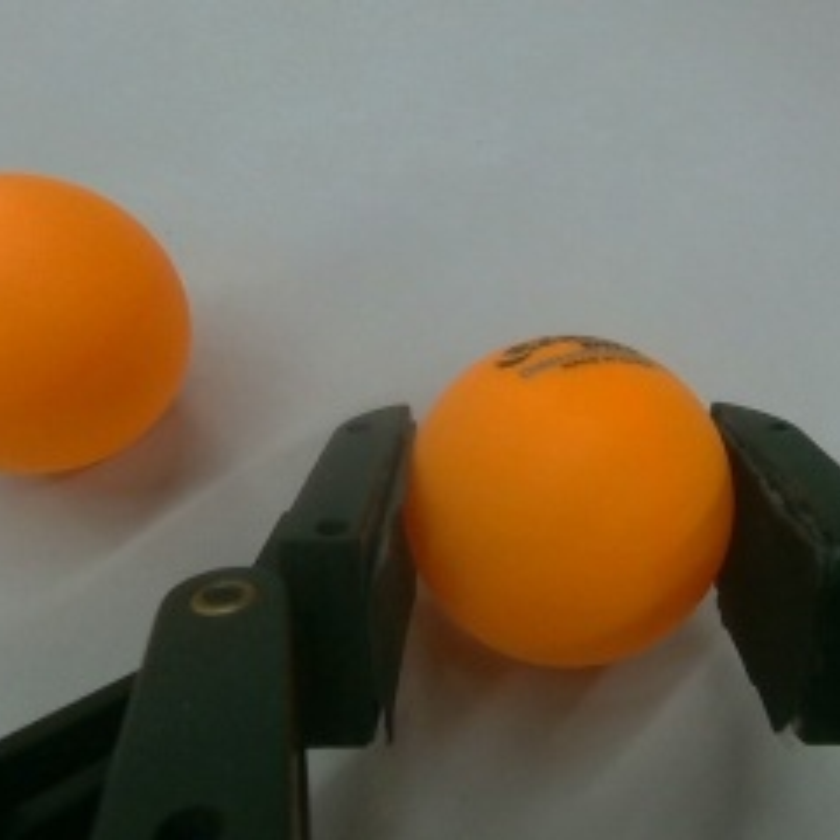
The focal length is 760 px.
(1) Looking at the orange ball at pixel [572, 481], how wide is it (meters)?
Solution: Approx. 0.032 m
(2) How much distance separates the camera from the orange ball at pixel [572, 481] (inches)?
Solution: Approx. 2.6 in
